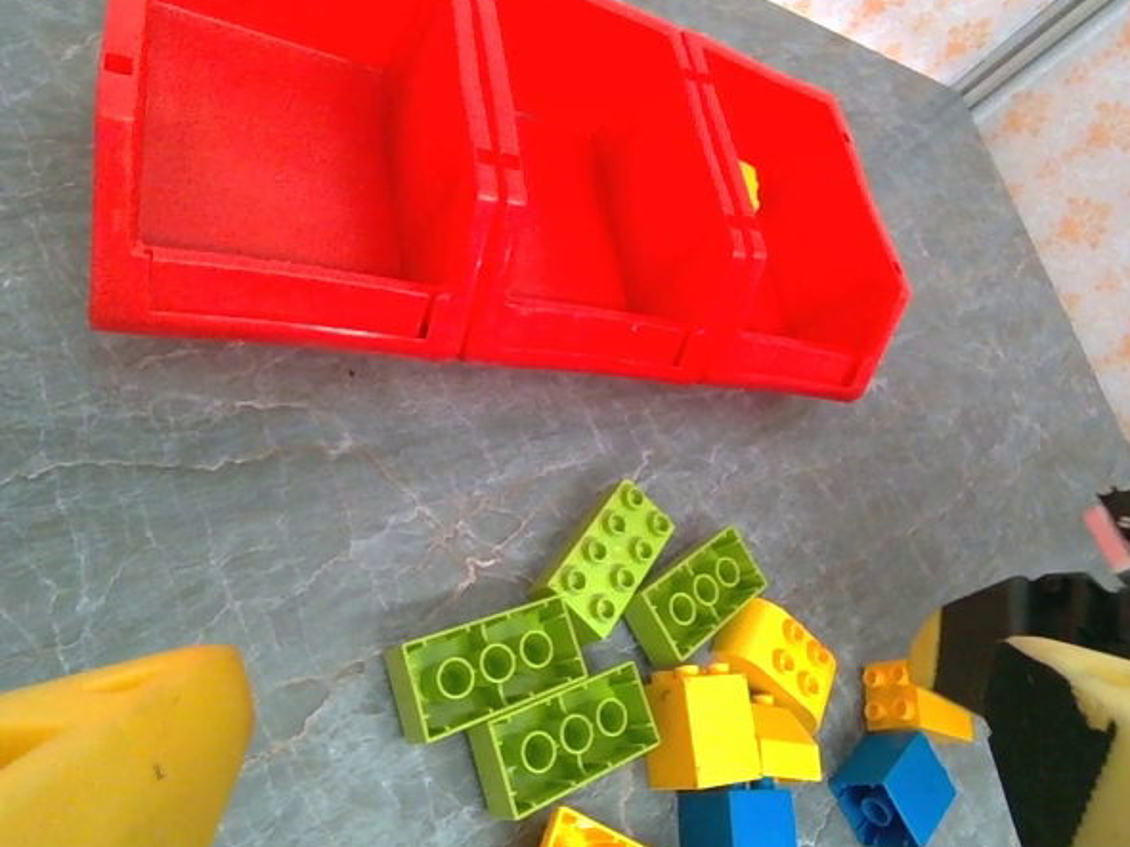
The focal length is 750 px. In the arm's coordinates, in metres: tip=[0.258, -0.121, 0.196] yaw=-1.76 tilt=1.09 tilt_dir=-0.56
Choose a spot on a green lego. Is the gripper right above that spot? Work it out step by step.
Green lego: at (566, 738)
Spot straight below the gripper: (273, 766)
Error right in the picture: about 0.095 m
Error up in the picture: about 0.012 m
Picture right, in the arm's axes = (cos(yaw), sin(yaw)) = (cos(-1.76), sin(-1.76)) = (-0.188, -0.982)
Picture up, in the arm's axes = (-sin(yaw), cos(yaw)) = (0.982, -0.188)
Move = error right * picture right + error up * picture up = 0.095 * (-0.188, -0.982) + 0.012 * (0.982, -0.188) = (-0.006, -0.096) m
New position = tip + move = (0.258, -0.121) + (-0.006, -0.096) = (0.252, -0.217) m
Length of the move = sqrt((-0.006)^2 + (-0.096)^2) = 0.096 m
Lined up (within 0.02 m)? 0.096 >= 0.02, so no
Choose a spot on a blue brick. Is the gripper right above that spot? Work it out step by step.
Blue brick: at (893, 790)
Spot straight below the gripper: (273, 766)
Error right in the picture: about 0.245 m
Error up in the picture: about -0.003 m
Picture right, in the arm's axes = (cos(yaw), sin(yaw)) = (cos(-1.76), sin(-1.76)) = (-0.188, -0.982)
Picture up, in the arm's axes = (-sin(yaw), cos(yaw)) = (0.982, -0.188)
Move = error right * picture right + error up * picture up = 0.245 * (-0.188, -0.982) + (-0.003) * (0.982, -0.188) = (-0.049, -0.240) m
New position = tip + move = (0.258, -0.121) + (-0.049, -0.240) = (0.209, -0.361) m
Length of the move = sqrt((-0.049)^2 + (-0.240)^2) = 0.245 m
Lined up (within 0.02 m)? 0.245 >= 0.02, so no
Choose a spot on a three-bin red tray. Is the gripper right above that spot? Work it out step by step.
Three-bin red tray: at (431, 150)
Spot straight below the gripper: (273, 766)
Error right in the picture: about 0.003 m
Error up in the picture: about 0.222 m
Picture right, in the arm's axes = (cos(yaw), sin(yaw)) = (cos(-1.76), sin(-1.76)) = (-0.188, -0.982)
Picture up, in the arm's axes = (-sin(yaw), cos(yaw)) = (0.982, -0.188)
Move = error right * picture right + error up * picture up = 0.003 * (-0.188, -0.982) + 0.222 * (0.982, -0.188) = (0.217, -0.045) m
New position = tip + move = (0.258, -0.121) + (0.217, -0.045) = (0.475, -0.166) m
Length of the move = sqrt(0.217^2 + (-0.045)^2) = 0.222 m
Lined up (within 0.02 m)? 0.222 >= 0.02, so no
